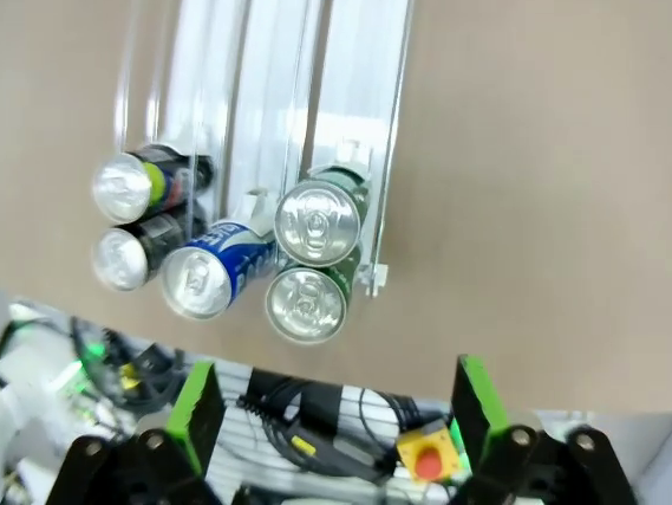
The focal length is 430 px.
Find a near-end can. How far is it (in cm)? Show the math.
Pixel: (319, 222)
Edges: (280, 202), (361, 226)
Size in pixels = √((361 − 280)² + (226 − 202)²) = 84 px
True size ≈ 4.9 cm
Depth = focal length × true size / size in pixels = 430 × 4.9 / 84 = 25.1 cm
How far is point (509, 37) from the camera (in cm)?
33.7
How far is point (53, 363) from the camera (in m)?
0.592
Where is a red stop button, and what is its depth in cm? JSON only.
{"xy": [423, 453], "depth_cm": 53.4}
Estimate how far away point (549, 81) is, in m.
0.341
